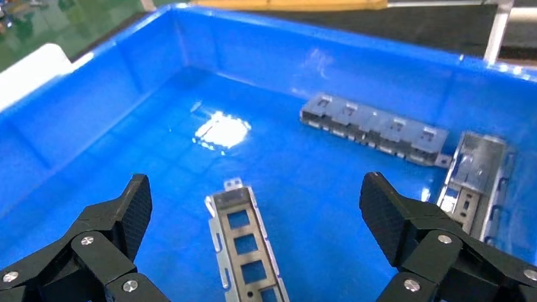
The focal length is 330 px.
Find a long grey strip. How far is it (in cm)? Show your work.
Pixel: (374, 128)
Edges: (302, 107), (442, 149)
Span in pixels = √((442 - 302)² + (149 - 107)²) = 146 px
Real span ≈ 11.9 cm
Depth = focal length × real span / span in pixels = 330 × 11.9 / 146 = 26.9 cm
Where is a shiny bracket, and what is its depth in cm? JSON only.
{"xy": [478, 178], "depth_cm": 22.2}
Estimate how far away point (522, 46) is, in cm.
72.7
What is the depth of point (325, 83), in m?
0.310
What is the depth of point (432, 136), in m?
0.264
